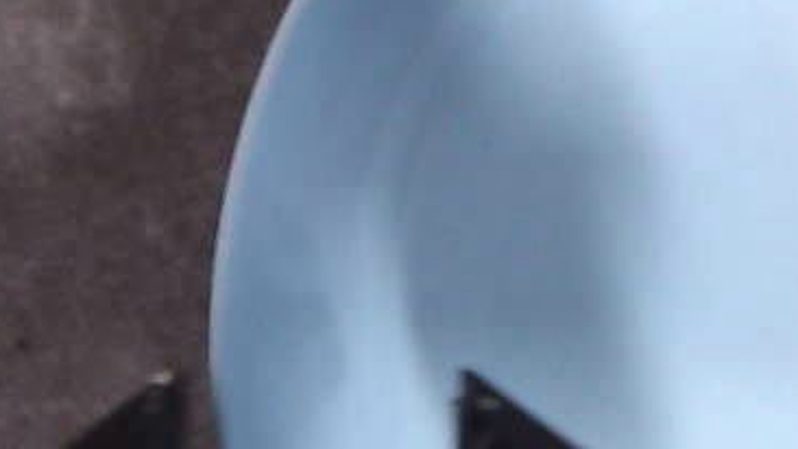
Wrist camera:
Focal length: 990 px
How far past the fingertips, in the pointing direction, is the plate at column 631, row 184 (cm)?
3.4 centimetres
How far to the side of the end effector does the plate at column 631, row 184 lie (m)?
0.050 metres right
